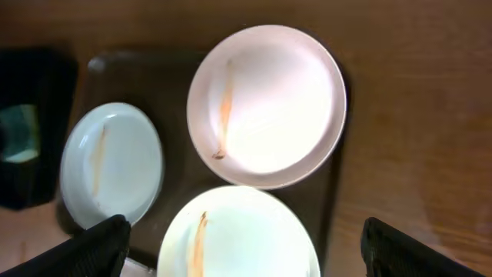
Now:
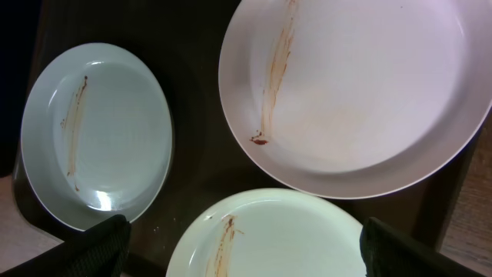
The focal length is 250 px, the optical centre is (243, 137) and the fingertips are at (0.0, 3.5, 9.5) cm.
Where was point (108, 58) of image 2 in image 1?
[119, 112]
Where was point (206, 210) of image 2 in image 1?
[185, 206]
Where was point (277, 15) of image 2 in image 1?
[222, 76]
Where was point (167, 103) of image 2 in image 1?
[159, 139]
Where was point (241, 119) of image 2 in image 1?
[205, 142]
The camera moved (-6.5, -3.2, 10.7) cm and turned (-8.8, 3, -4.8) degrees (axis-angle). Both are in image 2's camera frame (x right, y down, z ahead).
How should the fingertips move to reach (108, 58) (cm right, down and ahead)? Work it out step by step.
Match in image 1: (119, 112)
Lens distortion: small
Without the rotation = (119, 112) rotated by (8.8, -3, 4.8) degrees = (102, 59)
Shift in x = 102 - 108 = -6 px, too small to triangulate
Estimated depth ≈ 26.0 cm
Right of the camera ≈ -14.3 cm
Down from the camera ≈ -8.3 cm
Offset = (right, down, depth) - fingertips = (-14.3, -8.3, 26.0) - (0.0, 3.5, 9.5) = (-14.3, -11.8, 16.5) cm
Would closing now pinch that exact spot? no
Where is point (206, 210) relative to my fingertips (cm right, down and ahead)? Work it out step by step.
Match in image 1: (185, 206)
Lens distortion: small
Without the rotation = (185, 206) rotated by (8.8, -3, 4.8) degrees = (169, 161)
Shift in y = 161 - 210 = -49 px
Pixels from centre = 161 - 137 = 24 px
Depth = (focal length * move down - pixels from centre * move ahead) / shift = (250 * (-3.2) - 24 * 10.7) / (-49) = (-800 - 256.8) / (-49) = -1056.8 / (-49) = 21.6 cm
Right of the camera = (x - centre x) * depth / focal length = (206 - 243) * 21.6 / 250 = -3.2 cm
Down from the camera = (y - centre y) * depth / focal length = (210 - 137) * 21.6 / 250 = 6.3 cm
Offset = (right, down, depth) - fingertips = (-3.2, 6.3, 21.6) - (0.0, 3.5, 9.5) = (-3.2, 2.8, 12.1) cm
Would closing now pinch that exact spot? no
